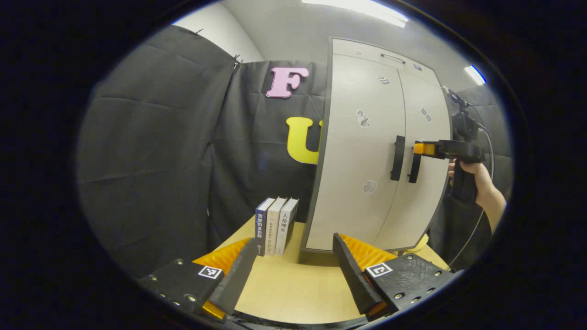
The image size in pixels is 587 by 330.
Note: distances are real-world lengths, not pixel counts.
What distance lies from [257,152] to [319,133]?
0.411 m

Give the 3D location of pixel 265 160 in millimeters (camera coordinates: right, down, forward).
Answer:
(-171, -46, 906)

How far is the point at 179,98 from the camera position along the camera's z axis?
1.708 feet

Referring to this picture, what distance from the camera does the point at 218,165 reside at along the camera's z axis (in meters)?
0.879

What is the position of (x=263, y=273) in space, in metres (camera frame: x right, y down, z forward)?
(-0.116, 0.484, 0.428)

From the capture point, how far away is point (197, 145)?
71.9 cm

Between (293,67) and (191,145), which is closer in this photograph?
(191,145)

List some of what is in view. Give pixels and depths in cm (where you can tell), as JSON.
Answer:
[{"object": "shoe cabinet", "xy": [367, 151], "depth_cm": 39.1}, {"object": "wooden table", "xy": [293, 288]}]

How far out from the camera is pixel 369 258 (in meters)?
0.083

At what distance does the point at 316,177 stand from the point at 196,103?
2.638 ft

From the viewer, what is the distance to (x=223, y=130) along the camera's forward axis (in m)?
0.861

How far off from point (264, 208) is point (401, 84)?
739 millimetres

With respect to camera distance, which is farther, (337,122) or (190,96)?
(190,96)

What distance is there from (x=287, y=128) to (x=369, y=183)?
2.081 ft

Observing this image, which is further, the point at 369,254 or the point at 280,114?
the point at 280,114

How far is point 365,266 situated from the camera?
0.244 ft

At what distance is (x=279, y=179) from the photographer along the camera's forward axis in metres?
0.911

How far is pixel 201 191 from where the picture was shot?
0.770 metres
